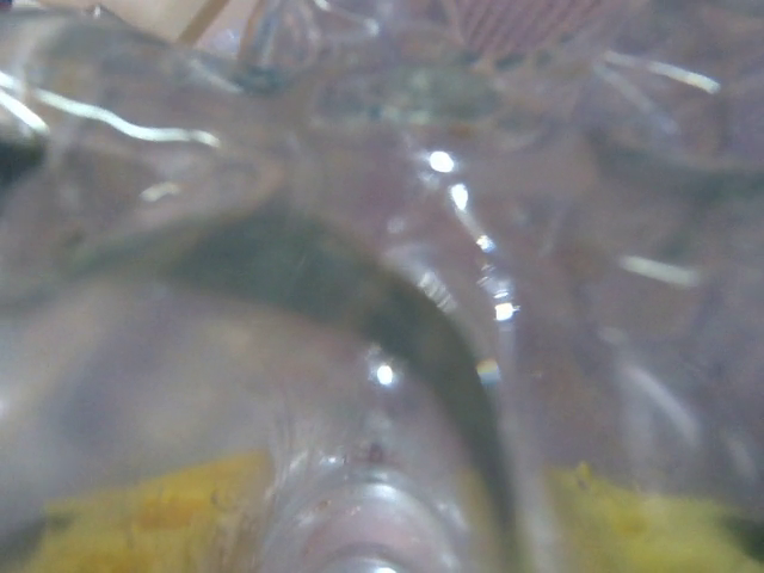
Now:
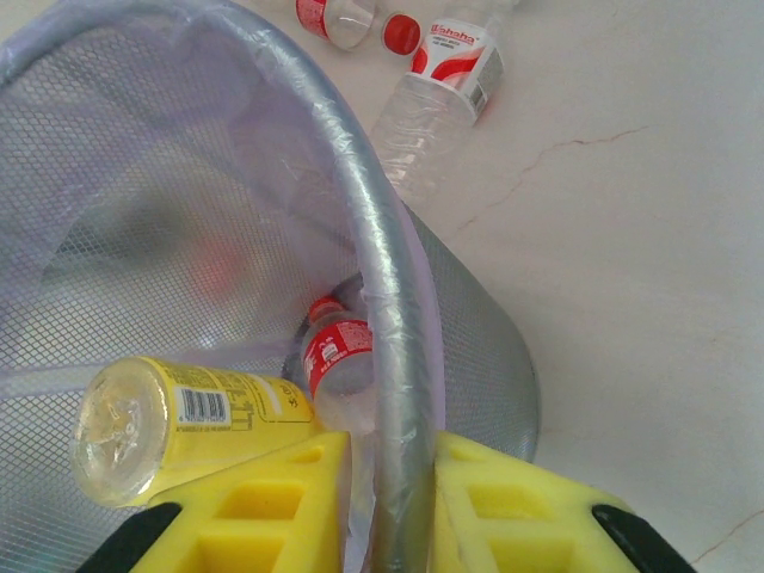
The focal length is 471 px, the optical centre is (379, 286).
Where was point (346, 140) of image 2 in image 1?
moved
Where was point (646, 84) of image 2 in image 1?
out of view
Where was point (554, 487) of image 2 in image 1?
on the gripper
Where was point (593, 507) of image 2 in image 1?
on the gripper
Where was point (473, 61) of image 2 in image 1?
out of view
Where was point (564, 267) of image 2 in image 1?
out of view
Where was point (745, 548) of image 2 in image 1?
out of view
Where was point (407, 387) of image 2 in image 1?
moved
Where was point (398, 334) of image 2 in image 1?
moved
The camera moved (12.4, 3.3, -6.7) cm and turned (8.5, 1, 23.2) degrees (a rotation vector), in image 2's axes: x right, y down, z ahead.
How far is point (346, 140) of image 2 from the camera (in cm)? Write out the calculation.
Same point in image 1: it moved, so can't triangulate
Estimated depth ≈ 9.2 cm
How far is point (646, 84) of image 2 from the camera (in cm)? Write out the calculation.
Same point in image 1: out of view, so can't triangulate
Estimated depth ≈ 33.5 cm
